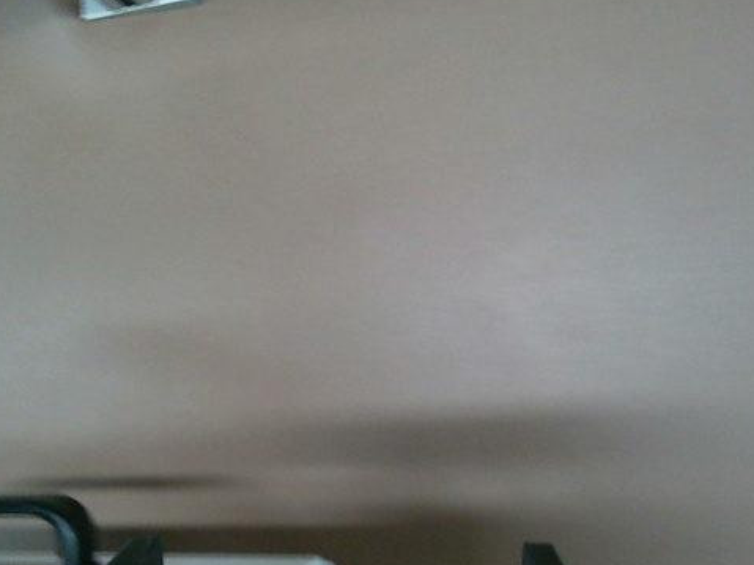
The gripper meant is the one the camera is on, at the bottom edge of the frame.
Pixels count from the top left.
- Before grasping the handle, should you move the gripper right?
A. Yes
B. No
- B.
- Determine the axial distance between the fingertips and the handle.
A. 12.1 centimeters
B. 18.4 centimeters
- A.
